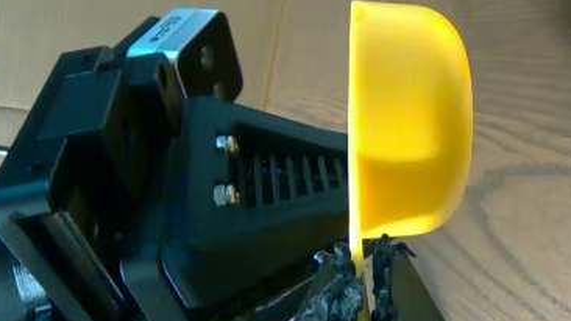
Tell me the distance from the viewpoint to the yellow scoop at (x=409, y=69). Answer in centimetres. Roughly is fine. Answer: approximately 11 cm
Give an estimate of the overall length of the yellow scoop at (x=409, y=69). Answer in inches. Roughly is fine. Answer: approximately 2 in
